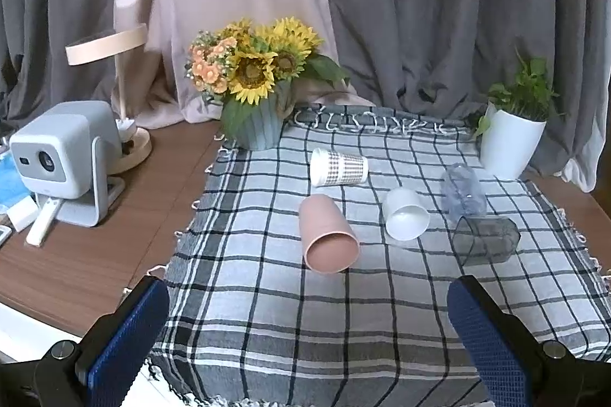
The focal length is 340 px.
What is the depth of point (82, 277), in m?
0.42
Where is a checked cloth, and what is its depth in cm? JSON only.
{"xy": [312, 326], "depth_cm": 38.4}
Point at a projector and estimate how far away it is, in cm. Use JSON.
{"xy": [64, 161], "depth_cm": 41.0}
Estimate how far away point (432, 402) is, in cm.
37.1
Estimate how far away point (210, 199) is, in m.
0.58
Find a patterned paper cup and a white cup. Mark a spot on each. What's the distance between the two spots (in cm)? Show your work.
Patterned paper cup: pixel (338, 167), depth ≈ 59.0 cm
White cup: pixel (404, 213), depth ≈ 49.5 cm
Offset across the image ≈ 11.7 cm
Depth offset = 59.0 − 49.5 = 9.5 cm
Distance = √(offset across the image² + depth offset²) = √(11.7² + 9.5²) = 15.1 cm
